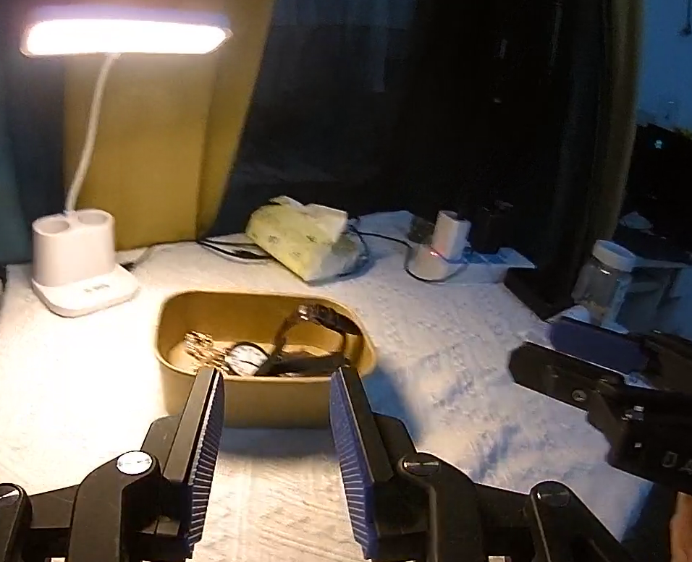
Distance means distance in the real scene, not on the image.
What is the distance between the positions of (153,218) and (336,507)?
408 millimetres

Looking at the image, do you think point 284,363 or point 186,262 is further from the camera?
point 186,262

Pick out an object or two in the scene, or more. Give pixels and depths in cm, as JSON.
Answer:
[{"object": "brown leather watch", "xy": [318, 318], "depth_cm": 33.7}, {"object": "yellow oval box", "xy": [174, 329], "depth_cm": 35.2}]

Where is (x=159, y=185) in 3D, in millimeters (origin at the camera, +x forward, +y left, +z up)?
(490, 220, 114)

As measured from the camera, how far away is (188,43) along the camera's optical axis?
28.8 cm

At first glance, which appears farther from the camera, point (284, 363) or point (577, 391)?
point (284, 363)

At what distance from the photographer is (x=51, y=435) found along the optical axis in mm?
243

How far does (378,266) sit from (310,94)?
15.52 inches

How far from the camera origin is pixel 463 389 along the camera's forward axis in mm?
401

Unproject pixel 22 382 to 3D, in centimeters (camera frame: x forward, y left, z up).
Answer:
(27.3, 24.6, -8.4)

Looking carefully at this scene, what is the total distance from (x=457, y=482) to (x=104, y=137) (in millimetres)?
485

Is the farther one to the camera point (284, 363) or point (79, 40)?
point (284, 363)

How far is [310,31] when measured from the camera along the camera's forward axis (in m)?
0.755

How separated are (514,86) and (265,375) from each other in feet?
3.496

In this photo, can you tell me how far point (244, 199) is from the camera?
0.708 meters

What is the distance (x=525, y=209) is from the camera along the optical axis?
1.140m

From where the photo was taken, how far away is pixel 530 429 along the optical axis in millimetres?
365

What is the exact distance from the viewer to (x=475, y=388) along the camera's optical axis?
406mm
